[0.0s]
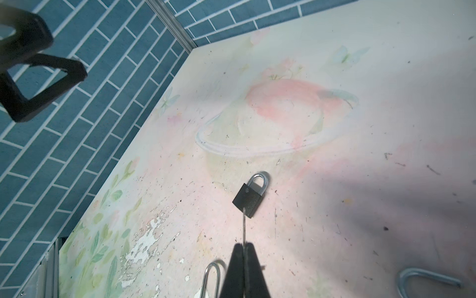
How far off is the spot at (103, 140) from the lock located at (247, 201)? 56.0 cm or so.
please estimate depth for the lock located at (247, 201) It's roughly 20.5 cm from the lens.
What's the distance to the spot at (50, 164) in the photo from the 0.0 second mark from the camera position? Depth: 45.8 cm.
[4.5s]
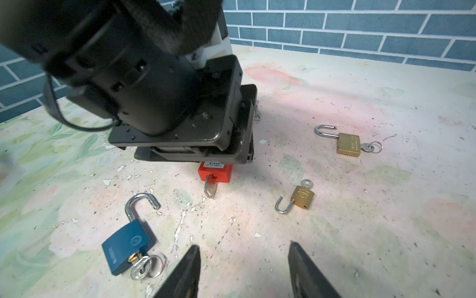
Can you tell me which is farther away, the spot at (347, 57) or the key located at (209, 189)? I'd go with the spot at (347, 57).
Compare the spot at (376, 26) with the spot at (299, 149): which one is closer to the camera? The spot at (299, 149), by the look of it.
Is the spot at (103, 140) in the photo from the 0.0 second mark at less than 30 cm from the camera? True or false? False
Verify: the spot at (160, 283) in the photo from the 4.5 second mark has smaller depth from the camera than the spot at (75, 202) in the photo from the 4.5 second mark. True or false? True
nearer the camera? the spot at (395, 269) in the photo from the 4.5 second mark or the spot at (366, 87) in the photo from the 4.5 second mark That's the spot at (395, 269) in the photo from the 4.5 second mark.
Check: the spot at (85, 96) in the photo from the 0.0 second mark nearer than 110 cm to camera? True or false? True
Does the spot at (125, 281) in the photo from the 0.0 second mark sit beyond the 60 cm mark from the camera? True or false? False
